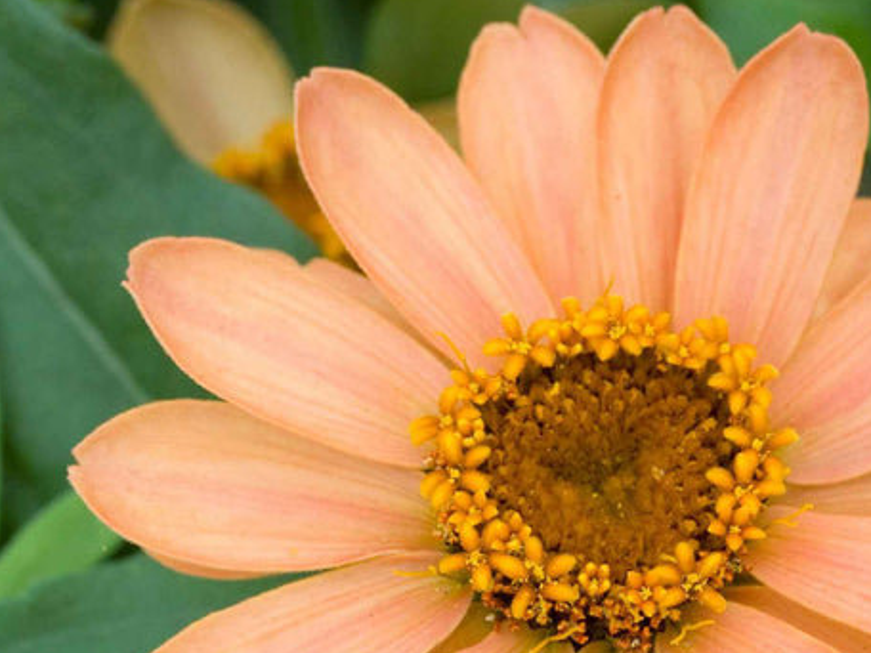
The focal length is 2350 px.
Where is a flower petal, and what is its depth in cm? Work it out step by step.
Pixel: (241, 493)
Opposite edges: (77, 459), (428, 527)
Size in pixels = √((428 - 77)² + (527 - 459)²) = 358 px
Physical size ≈ 1.9 cm
Distance from the camera = focal length × physical size / size in pixels = 2350 × 1.9 / 358 = 12.5 cm
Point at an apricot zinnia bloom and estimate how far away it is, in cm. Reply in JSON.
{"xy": [608, 512], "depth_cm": 13.5}
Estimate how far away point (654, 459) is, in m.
0.136
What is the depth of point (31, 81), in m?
0.150
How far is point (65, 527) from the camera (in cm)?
14.8
